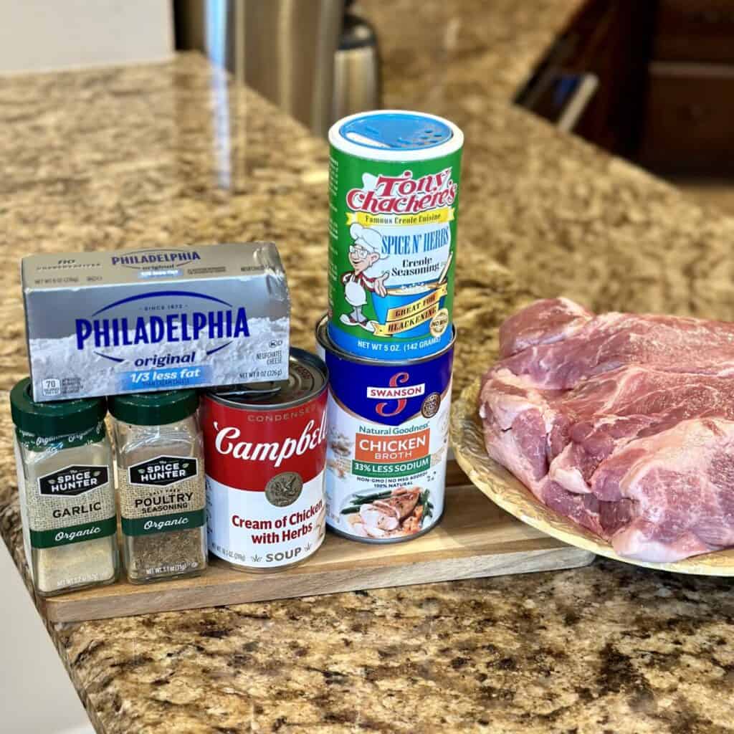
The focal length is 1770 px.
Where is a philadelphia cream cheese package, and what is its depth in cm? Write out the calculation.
Pixel: (155, 319)
Edge pixels: (27, 328), (289, 310)
Size in the image = sqrt((289 - 27)^2 + (328 - 310)^2) = 263 px
Actual size: about 13.1 cm
Depth = focal length * actual size / size in the image = 1770 * 13.1 / 263 = 88.2 cm
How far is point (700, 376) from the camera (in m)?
0.99
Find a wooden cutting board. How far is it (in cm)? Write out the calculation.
Pixel: (349, 563)
Edge pixels: (46, 611), (591, 554)
Size in the image = sqrt((591 - 46)^2 + (611 - 554)^2) = 548 px
Actual size: about 30.1 cm
Depth = focal length * actual size / size in the image = 1770 * 30.1 / 548 = 97.2 cm
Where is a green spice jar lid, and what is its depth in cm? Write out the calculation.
Pixel: (54, 413)
Edge pixels: (10, 408), (103, 418)
Size in the image = sqrt((103 - 10)^2 + (418 - 408)^2) = 94 px
Actual size: about 4.7 cm
Depth = focal length * actual size / size in the image = 1770 * 4.7 / 94 = 88.5 cm
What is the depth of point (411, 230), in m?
0.90
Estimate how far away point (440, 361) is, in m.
0.94
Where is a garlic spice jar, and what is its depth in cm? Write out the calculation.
Pixel: (64, 491)
Edge pixels: (26, 378), (78, 588)
Size in the image = sqrt((78 - 26)^2 + (588 - 378)^2) = 216 px
Actual size: about 11.0 cm
Depth = focal length * actual size / size in the image = 1770 * 11.0 / 216 = 90.1 cm
